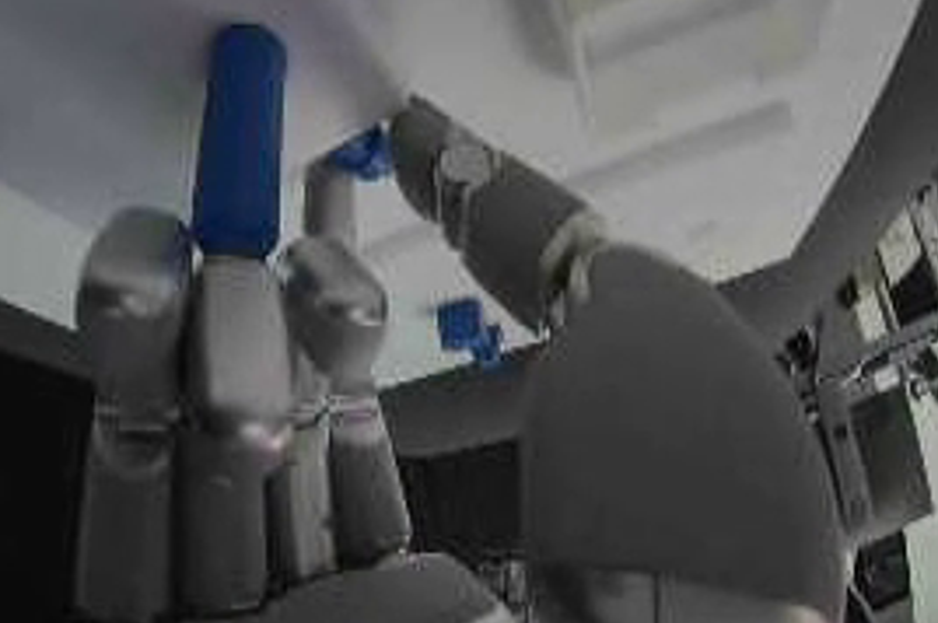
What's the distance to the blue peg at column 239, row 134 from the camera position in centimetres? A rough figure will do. ~8 centimetres
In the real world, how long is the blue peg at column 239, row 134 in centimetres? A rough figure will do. ~4 centimetres
